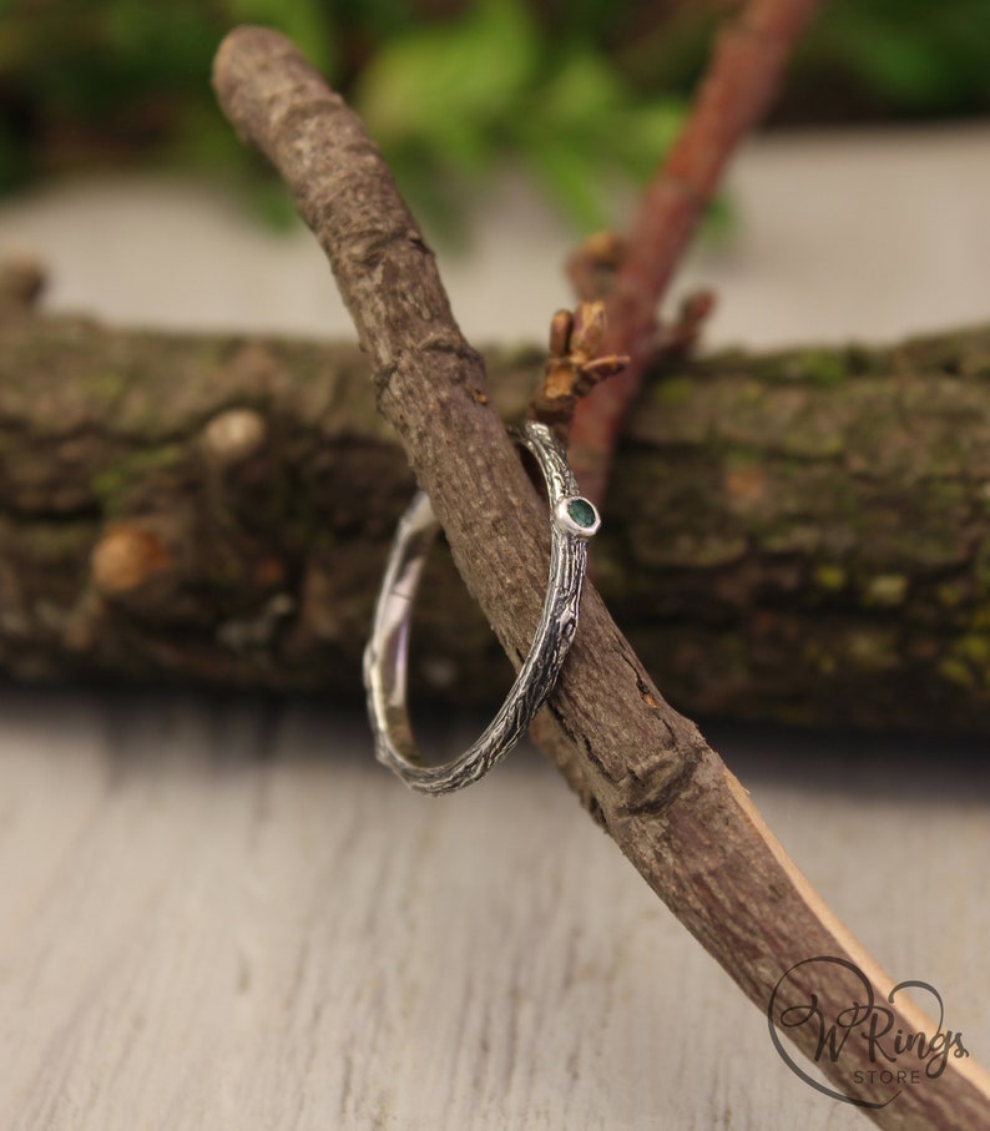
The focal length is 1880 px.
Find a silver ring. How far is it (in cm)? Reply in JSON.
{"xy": [541, 652], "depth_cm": 9.3}
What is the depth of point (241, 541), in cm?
12.3
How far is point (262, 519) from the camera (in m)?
0.124
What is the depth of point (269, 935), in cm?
12.0
